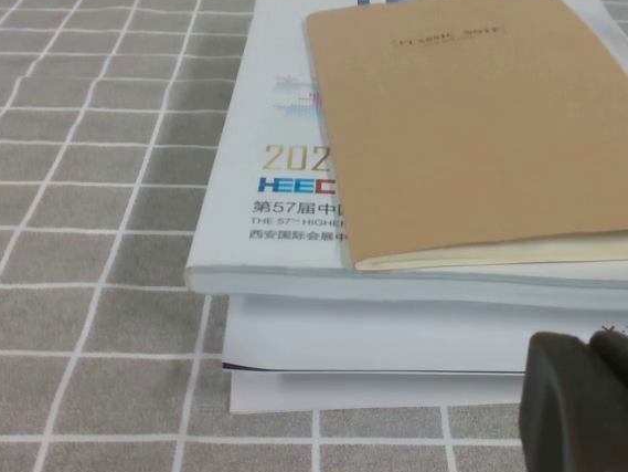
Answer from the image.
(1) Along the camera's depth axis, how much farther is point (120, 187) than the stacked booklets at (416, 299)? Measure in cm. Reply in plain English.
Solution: In this image, point (120, 187) is behind the stacked booklets at (416, 299) by roughly 11.3 cm.
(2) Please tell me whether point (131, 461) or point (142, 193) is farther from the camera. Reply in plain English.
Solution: Of the pair point (131, 461) and point (142, 193), the one farther out is point (142, 193).
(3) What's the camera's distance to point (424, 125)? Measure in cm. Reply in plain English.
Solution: Point (424, 125) is at a depth of 30.9 cm.
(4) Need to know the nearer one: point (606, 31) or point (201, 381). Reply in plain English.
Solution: Between point (201, 381) and point (606, 31), the nearer to the camera turns out to be point (201, 381).
